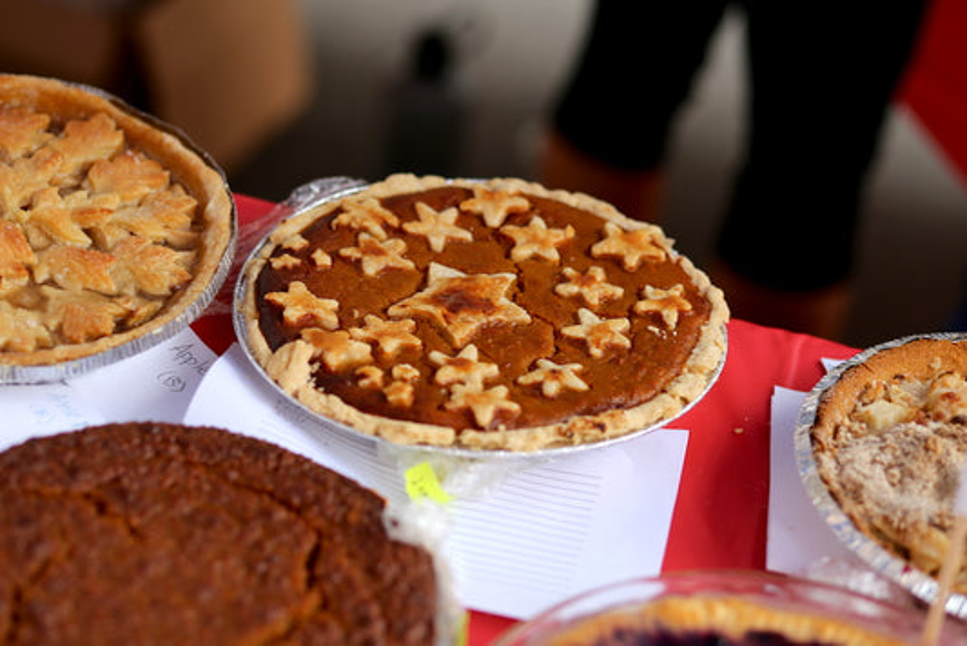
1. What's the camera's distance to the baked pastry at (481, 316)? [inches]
30.4 inches
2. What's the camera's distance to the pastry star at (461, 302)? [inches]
30.7 inches
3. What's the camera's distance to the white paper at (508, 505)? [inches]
28.4 inches
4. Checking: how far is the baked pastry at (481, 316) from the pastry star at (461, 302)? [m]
0.014 metres
